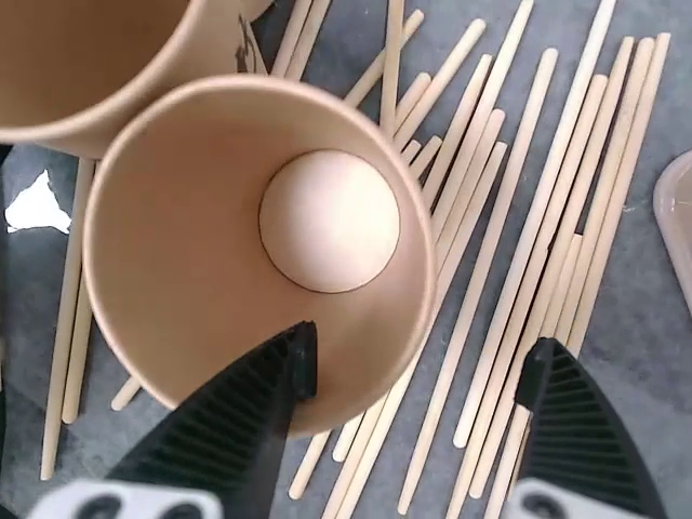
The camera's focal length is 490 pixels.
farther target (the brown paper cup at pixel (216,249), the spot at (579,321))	spot at (579,321)
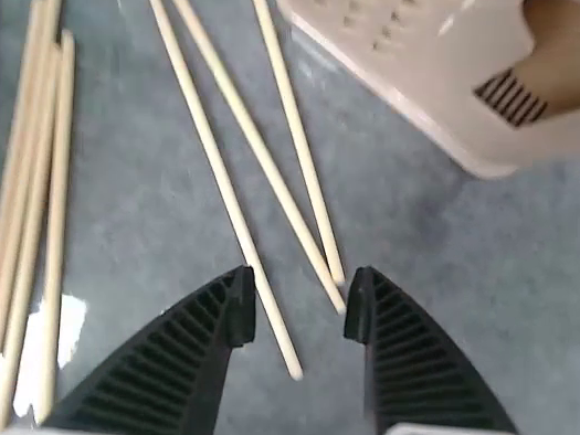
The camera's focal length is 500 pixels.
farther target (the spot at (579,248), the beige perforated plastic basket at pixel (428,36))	spot at (579,248)
